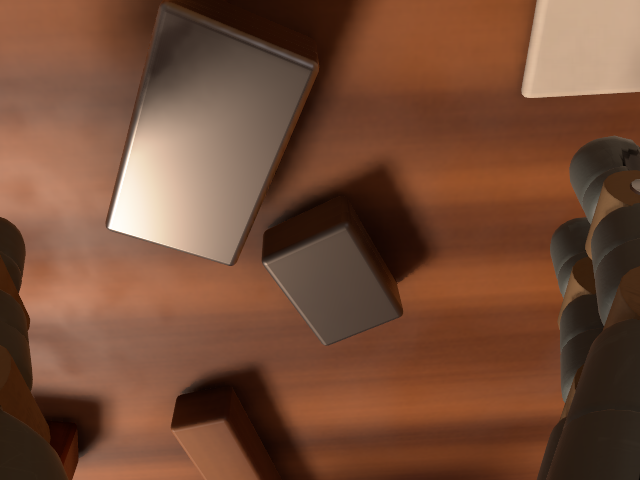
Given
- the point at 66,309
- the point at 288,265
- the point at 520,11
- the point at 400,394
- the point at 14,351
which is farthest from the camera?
the point at 400,394

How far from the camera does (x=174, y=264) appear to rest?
0.173m

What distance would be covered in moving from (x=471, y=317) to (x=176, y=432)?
0.363 ft

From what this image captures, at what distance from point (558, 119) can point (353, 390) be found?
12.0 centimetres

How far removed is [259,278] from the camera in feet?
0.585

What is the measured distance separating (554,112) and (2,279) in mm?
135

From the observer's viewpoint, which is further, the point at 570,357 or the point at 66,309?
the point at 66,309

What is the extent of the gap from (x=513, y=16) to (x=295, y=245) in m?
0.079

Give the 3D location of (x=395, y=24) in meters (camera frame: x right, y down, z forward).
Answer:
(0.018, -0.052, 0.134)

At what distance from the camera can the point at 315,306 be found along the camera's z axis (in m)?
0.165

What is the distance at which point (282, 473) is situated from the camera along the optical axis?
24.2 centimetres

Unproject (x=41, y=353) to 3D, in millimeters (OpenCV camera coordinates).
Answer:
(-96, 39, 193)

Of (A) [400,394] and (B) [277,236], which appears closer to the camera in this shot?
(B) [277,236]

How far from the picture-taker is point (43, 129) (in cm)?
14.6

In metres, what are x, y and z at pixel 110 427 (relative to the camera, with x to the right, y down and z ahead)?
(-0.082, 0.073, 0.219)

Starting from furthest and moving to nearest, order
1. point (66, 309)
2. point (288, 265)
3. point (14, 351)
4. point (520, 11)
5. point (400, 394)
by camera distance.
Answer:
1. point (400, 394)
2. point (66, 309)
3. point (288, 265)
4. point (520, 11)
5. point (14, 351)

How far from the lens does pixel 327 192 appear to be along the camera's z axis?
16.1cm

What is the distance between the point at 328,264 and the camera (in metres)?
0.156

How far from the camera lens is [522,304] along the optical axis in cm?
19.0

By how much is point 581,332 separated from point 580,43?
0.250 ft

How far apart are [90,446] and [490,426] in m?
0.163

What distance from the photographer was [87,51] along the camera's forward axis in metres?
0.135
